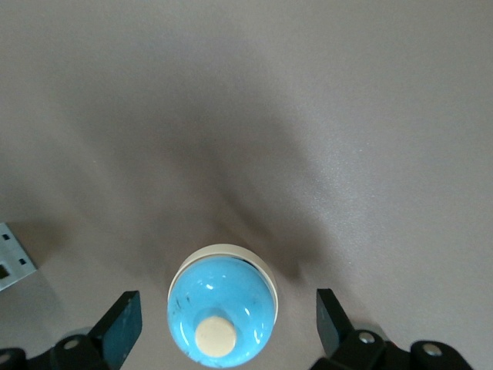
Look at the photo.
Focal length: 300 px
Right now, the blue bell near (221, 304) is 2.2cm from the gripper tips.
